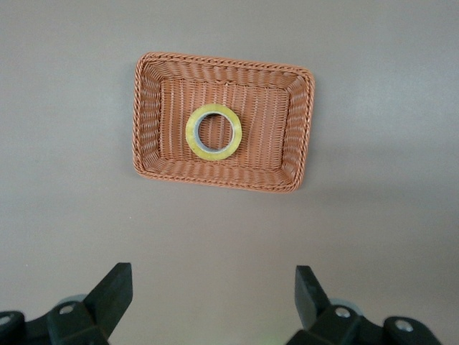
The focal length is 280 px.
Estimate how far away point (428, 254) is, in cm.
63.6
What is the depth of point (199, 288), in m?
0.676
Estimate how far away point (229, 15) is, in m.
0.568
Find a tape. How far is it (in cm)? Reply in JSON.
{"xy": [192, 134], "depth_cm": 56.1}
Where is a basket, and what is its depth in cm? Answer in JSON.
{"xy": [222, 62], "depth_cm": 53.6}
